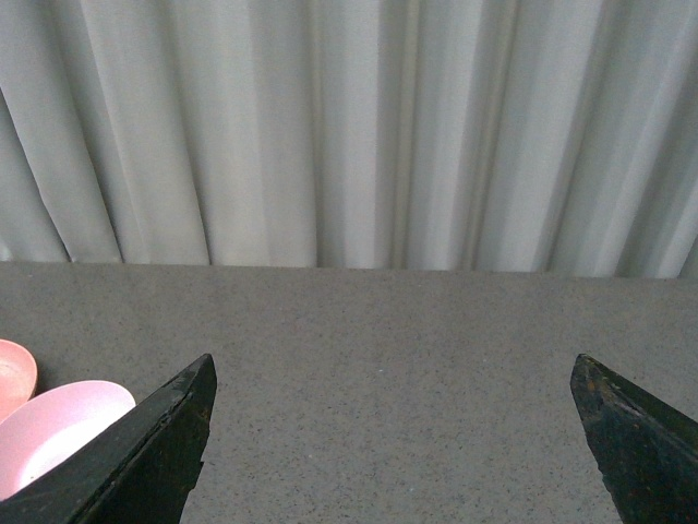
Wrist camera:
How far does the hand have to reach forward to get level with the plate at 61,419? ~21.0 centimetres
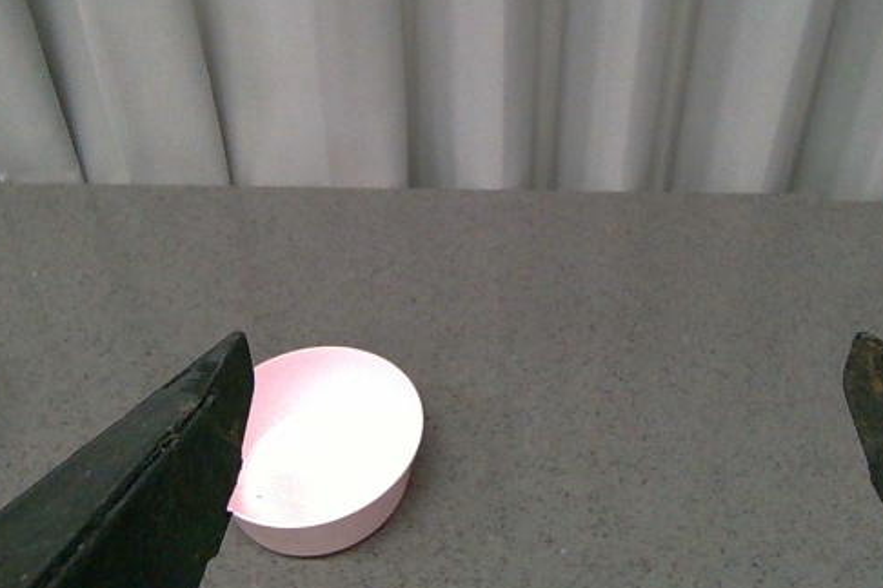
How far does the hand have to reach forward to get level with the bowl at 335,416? ~24.5 centimetres
